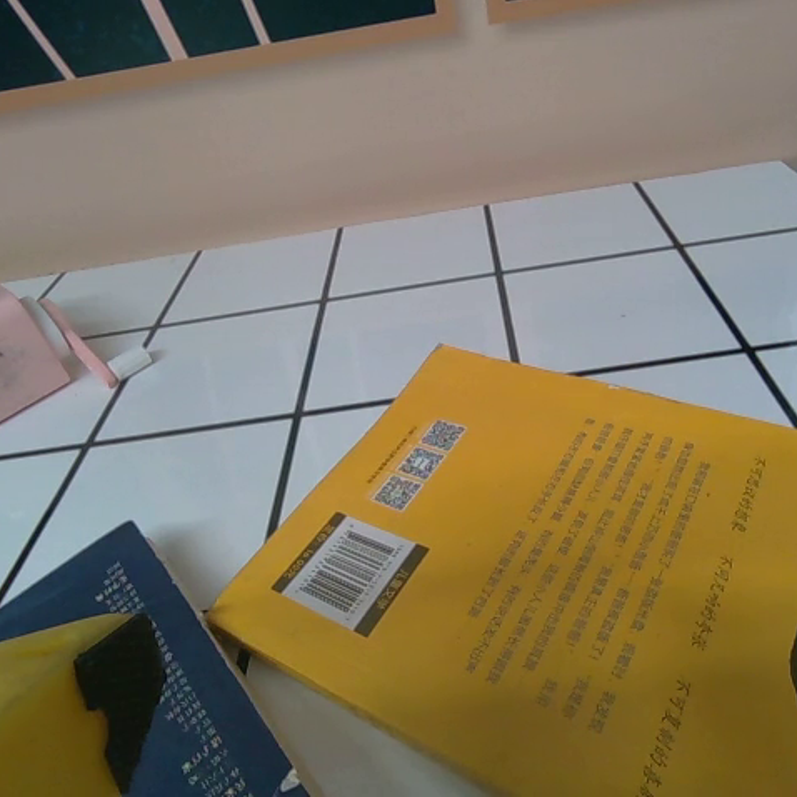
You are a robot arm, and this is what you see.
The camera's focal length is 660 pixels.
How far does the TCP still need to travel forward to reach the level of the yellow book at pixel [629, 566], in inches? Roughly 3.3 in
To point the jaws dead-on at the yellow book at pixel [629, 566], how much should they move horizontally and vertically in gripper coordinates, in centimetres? 4.7 cm to the right / 5.7 cm down
